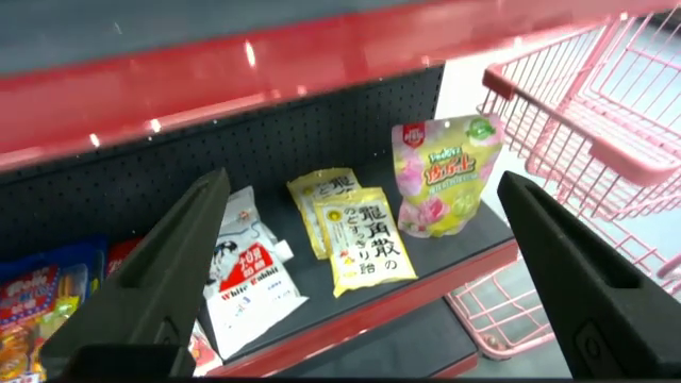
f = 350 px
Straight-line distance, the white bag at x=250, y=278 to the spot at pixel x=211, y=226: 43 cm.
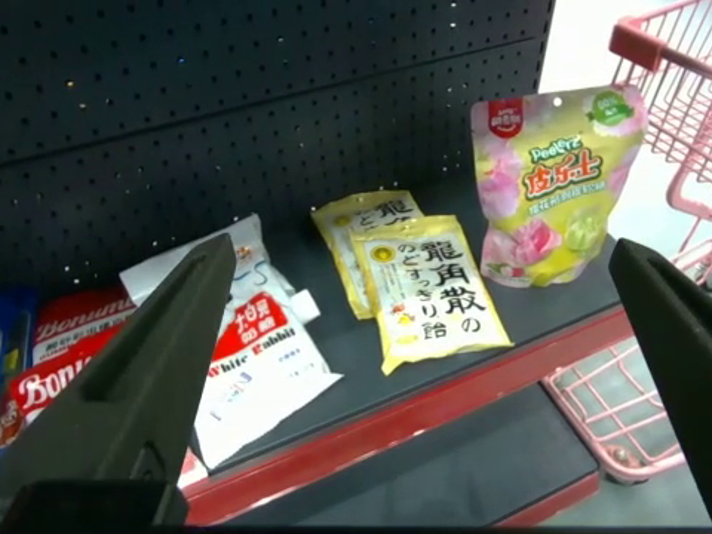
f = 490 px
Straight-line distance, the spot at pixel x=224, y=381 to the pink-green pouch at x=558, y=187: 37 cm.
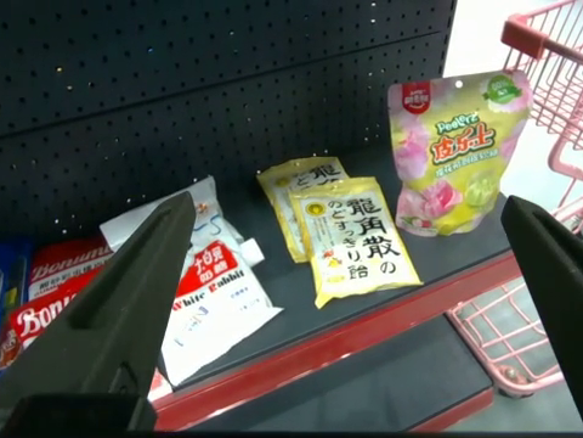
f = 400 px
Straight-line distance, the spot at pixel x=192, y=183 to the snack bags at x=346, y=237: 25 cm.
